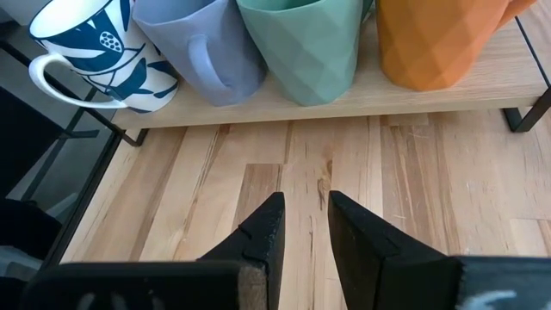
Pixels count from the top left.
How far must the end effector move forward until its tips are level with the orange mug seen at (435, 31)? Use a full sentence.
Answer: Projected onto the approach axis, the distance from the fingertips to the orange mug seen at (435, 31) comes to 97 millimeters.
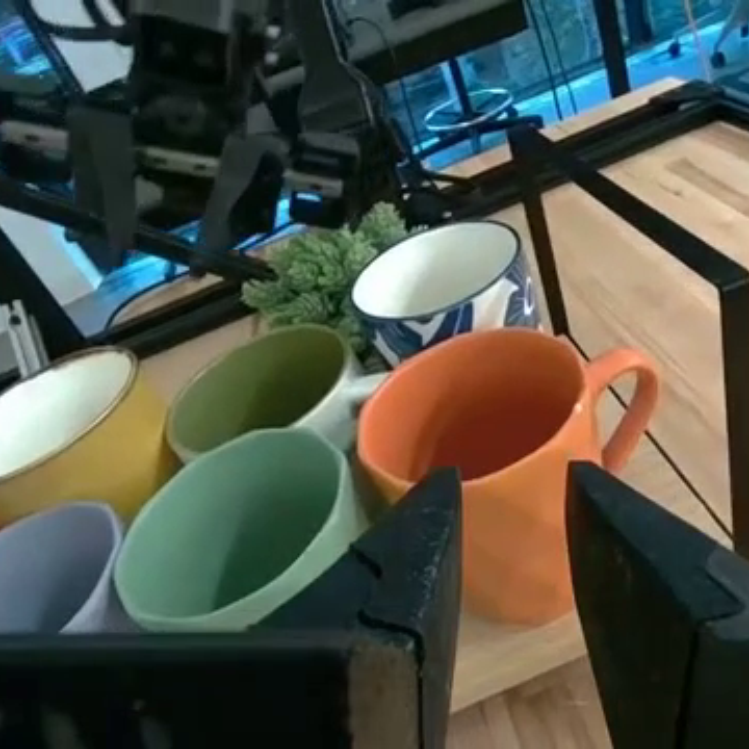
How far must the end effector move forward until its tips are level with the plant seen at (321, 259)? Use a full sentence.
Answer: Projected onto the approach axis, the distance from the fingertips to the plant seen at (321, 259) comes to 319 millimeters.
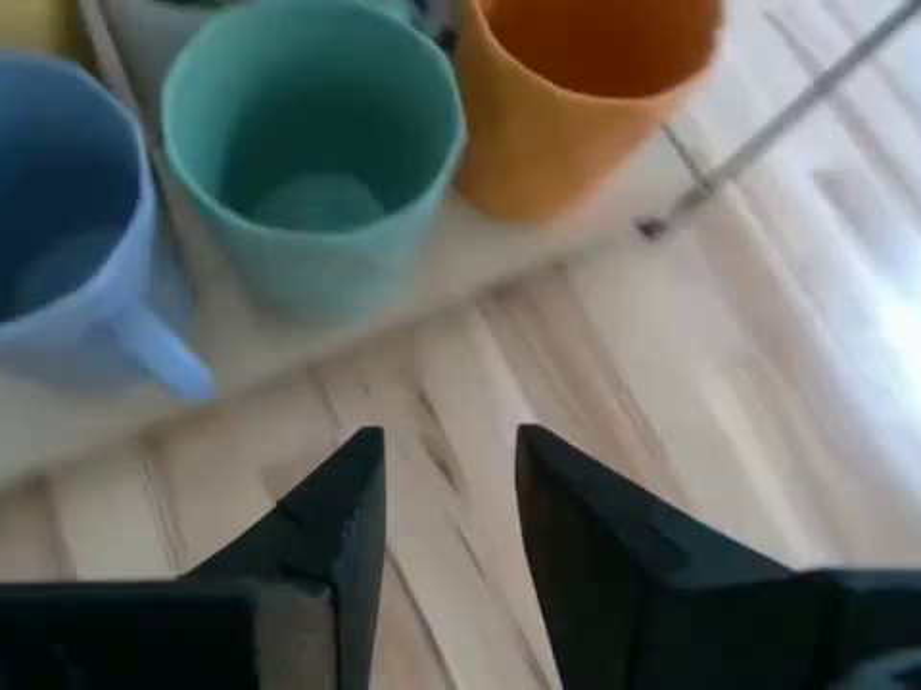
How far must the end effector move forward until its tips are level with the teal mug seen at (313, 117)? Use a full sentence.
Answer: Projected onto the approach axis, the distance from the fingertips to the teal mug seen at (313, 117) comes to 150 millimeters.
